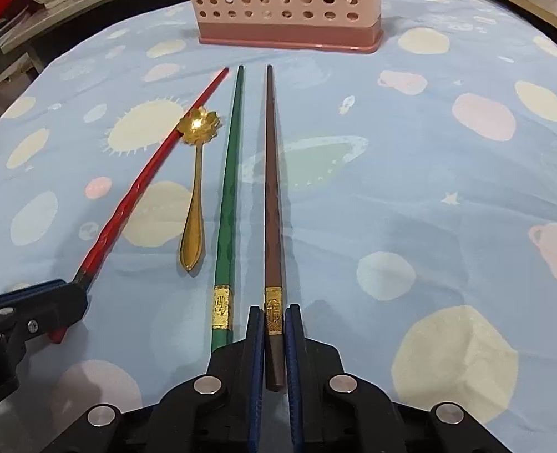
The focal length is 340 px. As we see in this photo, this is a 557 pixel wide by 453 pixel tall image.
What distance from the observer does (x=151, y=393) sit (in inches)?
4.81

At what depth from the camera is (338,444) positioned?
6.4cm

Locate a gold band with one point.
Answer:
[223,308]

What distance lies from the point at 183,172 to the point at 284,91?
0.10 m

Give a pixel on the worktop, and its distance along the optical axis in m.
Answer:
(468, 205), 0.156 m

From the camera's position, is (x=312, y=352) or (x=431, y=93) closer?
(x=312, y=352)

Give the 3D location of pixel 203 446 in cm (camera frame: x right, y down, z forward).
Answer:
(-1.7, 4.9, 6.4)

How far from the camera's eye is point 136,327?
0.463 feet

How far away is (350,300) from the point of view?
13.7 centimetres

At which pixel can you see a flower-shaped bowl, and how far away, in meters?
(199, 126), 0.207 meters

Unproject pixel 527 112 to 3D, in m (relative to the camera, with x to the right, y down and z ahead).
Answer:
(0.184, -0.085, 0.196)

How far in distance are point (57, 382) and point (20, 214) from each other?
14.0 centimetres

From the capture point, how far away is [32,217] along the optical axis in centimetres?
19.6

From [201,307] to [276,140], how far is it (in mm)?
107

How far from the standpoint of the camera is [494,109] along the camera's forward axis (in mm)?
200

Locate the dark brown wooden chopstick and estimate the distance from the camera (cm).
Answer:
(272, 216), 16.3 cm

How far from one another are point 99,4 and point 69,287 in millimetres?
617

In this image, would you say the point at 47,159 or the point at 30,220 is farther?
the point at 47,159

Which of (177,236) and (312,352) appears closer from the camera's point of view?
(312,352)

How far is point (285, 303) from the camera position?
140 mm

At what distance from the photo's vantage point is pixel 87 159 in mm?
223
